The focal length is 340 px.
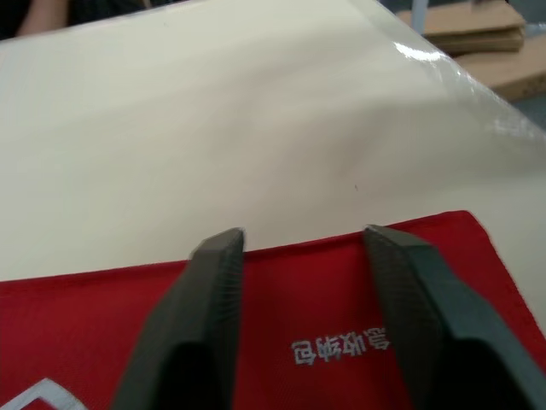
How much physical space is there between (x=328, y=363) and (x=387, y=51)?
0.273 meters

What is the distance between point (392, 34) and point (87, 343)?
0.326m

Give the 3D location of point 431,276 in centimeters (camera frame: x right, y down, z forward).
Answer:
(3.0, 1.4, 6.5)

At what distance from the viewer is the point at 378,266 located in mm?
86

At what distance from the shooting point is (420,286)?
2.50 inches

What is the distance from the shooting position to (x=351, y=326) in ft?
0.311

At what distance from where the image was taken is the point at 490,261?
10.3 centimetres

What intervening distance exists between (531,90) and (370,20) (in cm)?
90.5

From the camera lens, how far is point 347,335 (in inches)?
3.69

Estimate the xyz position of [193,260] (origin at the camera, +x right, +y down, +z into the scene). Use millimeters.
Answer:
(-18, 12, 74)

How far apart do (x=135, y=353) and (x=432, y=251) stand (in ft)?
0.210

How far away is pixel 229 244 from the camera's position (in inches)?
3.19

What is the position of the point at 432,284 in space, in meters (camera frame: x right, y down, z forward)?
(0.030, 0.015, 0.063)

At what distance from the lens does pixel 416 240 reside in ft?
0.260

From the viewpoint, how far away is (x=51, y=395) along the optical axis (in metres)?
0.092

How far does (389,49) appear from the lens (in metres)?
0.285

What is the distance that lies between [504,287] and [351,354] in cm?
5.0
